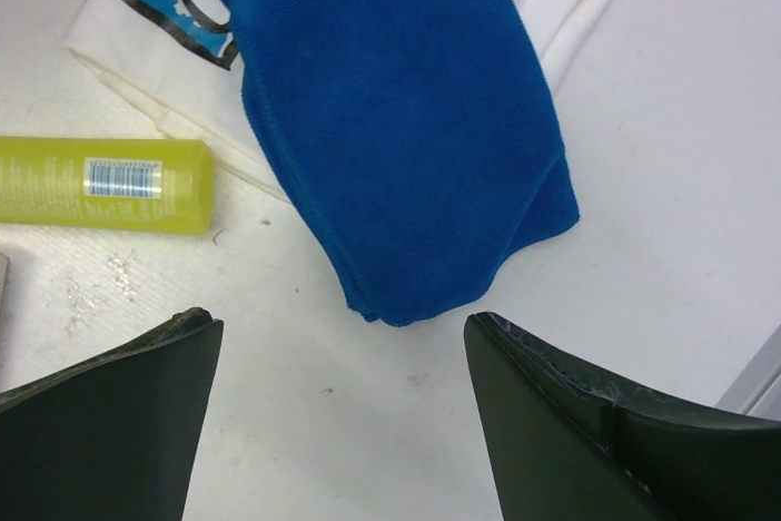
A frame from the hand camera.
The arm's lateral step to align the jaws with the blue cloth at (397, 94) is three centimetres right.
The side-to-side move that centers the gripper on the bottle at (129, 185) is ten centimetres left.
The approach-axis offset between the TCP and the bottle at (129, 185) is nine centimetres.
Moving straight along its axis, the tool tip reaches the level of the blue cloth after fourteen centimetres.
